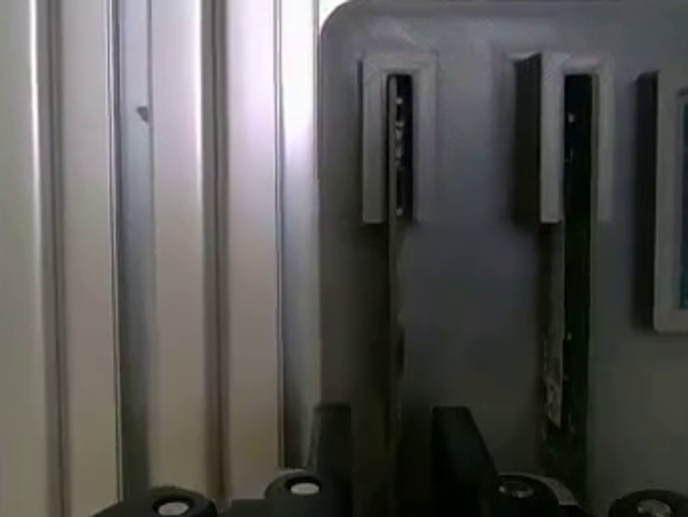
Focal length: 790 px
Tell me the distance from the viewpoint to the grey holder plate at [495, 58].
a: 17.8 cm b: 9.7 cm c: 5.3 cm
a
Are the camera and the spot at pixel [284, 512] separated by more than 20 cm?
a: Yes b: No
b
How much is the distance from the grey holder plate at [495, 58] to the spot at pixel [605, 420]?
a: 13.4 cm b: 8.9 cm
b
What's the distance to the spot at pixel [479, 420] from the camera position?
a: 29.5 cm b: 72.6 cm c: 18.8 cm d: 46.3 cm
c
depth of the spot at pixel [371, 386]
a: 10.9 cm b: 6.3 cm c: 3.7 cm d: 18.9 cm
d
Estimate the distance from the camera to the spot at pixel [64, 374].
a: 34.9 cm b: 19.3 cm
b
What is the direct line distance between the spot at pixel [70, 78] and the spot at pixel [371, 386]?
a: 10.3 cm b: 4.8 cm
a
